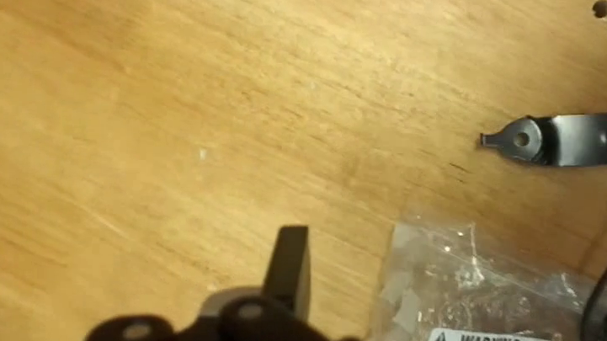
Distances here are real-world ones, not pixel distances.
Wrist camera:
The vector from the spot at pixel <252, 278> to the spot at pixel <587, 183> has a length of 19.8 cm.
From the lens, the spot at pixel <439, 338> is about 34.1 cm away.
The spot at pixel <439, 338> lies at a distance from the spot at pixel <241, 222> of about 13.2 cm.
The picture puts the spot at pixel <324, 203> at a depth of 35.7 cm.
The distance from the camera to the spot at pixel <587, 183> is 32.6 cm.
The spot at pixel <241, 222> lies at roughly 36.7 cm from the camera.
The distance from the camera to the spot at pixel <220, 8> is 36.6 cm.
